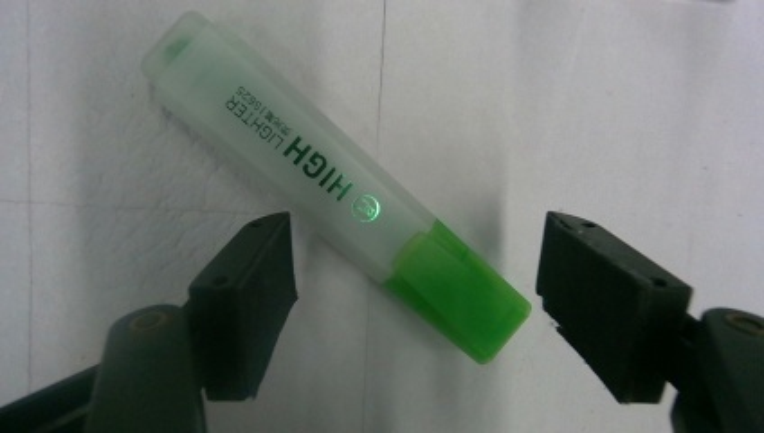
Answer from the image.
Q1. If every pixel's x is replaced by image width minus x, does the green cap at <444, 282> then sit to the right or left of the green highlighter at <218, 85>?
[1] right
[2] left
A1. 2

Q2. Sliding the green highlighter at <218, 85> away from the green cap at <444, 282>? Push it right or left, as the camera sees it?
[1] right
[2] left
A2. 2

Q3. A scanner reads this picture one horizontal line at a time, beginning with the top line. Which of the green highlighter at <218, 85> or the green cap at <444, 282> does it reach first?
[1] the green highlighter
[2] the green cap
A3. 1

